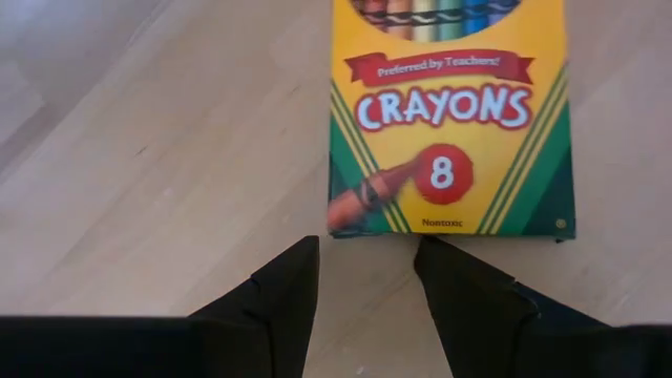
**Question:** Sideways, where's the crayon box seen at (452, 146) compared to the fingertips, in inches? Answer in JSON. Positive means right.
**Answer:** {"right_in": 0.9}

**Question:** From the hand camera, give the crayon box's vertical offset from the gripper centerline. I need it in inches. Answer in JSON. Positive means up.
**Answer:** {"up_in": 1.4}

